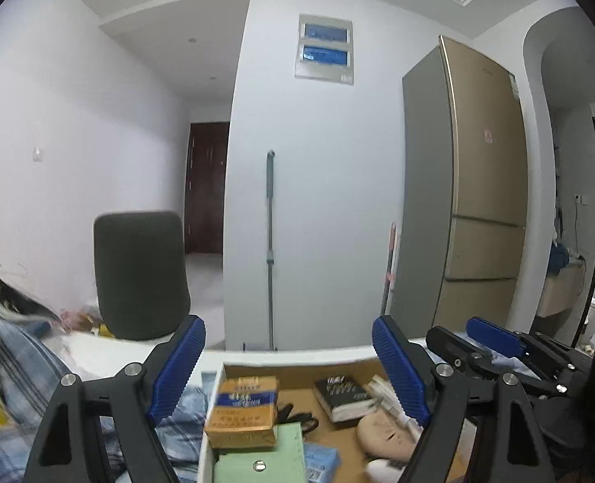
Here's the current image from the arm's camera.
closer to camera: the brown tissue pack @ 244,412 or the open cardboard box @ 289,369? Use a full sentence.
Comparing the brown tissue pack @ 244,412 with the open cardboard box @ 289,369, the nearer to the camera is the brown tissue pack.
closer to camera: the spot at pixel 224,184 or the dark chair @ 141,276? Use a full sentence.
Comparing the spot at pixel 224,184 with the dark chair @ 141,276, the nearer to the camera is the dark chair @ 141,276.
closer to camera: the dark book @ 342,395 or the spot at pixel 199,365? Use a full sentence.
Comparing the dark book @ 342,395 with the spot at pixel 199,365, the nearer to the camera is the dark book @ 342,395.
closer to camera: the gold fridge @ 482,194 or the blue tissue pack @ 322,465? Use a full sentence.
Comparing the gold fridge @ 482,194 with the blue tissue pack @ 322,465, the nearer to the camera is the blue tissue pack.
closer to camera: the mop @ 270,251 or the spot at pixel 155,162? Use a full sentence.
Comparing the mop @ 270,251 with the spot at pixel 155,162, the nearer to the camera is the mop @ 270,251.
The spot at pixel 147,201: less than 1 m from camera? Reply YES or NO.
NO
